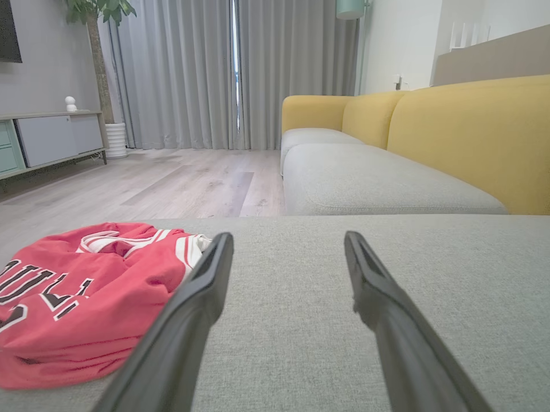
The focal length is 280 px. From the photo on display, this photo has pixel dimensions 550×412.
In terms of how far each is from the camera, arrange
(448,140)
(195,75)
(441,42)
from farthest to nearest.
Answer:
(195,75), (441,42), (448,140)

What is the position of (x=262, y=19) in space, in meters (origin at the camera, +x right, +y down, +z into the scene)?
(-0.142, -2.190, 3.342)

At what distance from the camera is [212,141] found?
3775 mm

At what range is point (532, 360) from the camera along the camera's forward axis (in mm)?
204

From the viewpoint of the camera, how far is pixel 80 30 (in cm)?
284.6

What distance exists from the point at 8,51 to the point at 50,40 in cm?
60.7

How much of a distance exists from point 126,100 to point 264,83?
1.750 meters

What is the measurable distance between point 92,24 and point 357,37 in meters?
2.852

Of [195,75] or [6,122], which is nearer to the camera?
[6,122]

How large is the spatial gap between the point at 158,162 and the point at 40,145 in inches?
40.87

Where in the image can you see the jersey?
(73, 297)

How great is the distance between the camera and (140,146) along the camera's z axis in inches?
148.82

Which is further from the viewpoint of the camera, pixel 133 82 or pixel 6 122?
pixel 133 82

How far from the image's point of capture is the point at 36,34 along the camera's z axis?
7.629 ft

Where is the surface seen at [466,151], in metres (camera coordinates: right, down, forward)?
(0.674, -0.193, 0.952)

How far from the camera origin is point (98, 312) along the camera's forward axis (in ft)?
0.647

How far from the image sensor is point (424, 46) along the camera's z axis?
72.81 inches

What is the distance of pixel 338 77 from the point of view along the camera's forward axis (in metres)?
3.538
